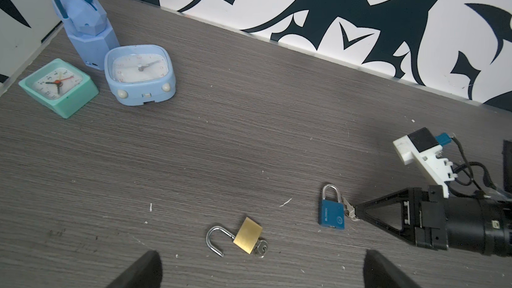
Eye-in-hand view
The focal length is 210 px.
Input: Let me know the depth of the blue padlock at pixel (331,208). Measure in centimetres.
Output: about 31.2 cm
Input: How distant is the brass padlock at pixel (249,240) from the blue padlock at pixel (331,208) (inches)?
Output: about 5.2 in
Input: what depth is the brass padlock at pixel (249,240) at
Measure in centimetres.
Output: about 27.2 cm
